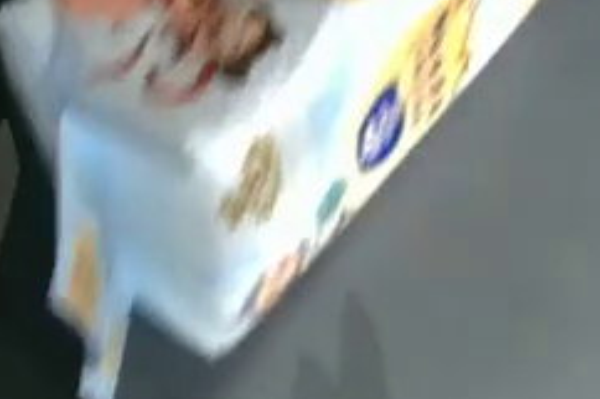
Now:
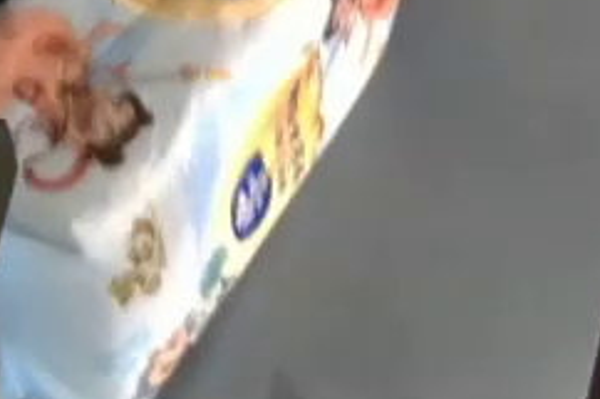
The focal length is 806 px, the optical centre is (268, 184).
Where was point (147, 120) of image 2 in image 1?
[276, 39]
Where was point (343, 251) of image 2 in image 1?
[473, 196]
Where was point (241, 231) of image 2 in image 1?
[366, 163]
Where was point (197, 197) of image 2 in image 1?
[320, 124]
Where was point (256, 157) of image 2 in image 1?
[390, 87]
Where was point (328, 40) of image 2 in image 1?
out of view
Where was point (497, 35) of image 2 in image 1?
out of view
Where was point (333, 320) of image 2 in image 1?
[452, 267]
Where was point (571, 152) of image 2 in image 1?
out of view
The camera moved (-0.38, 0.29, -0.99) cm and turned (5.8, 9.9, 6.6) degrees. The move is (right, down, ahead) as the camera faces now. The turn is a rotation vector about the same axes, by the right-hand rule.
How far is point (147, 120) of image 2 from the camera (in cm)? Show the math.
Same point in image 1: (276, 39)
Lens distortion: small
Corrected for the turn = (276, 39) rotated by (-5.8, -9.9, -6.6) degrees = (124, 129)
Shift in x = 124 - 147 = -23 px
Pixels from centre = 124 - 268 = -144 px
Depth = (focal length × move right - pixels from centre × move ahead) / shift = (806 × (-0.38) - (-144) × (-0.99)) / (-23) = (-306.28 - 142.56) / (-23) = -448.84 / (-23) = 19.5 cm
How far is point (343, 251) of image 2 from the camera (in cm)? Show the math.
Same point in image 1: (473, 196)
Lens distortion: small
Corrected for the turn = (473, 196) rotated by (-5.8, -9.9, -6.6) degrees = (335, 261)
Shift in y = 261 - 251 = 10 px
Pixels from centre = 261 - 184 = 77 px
Depth = (focal length × move down - pixels from centre × move ahead) / shift = (806 × 0.29 - 77 × (-0.99)) / 10 = (233.74 - (-76.23)) / 10 = 309.97 / 10 = 31.0 cm
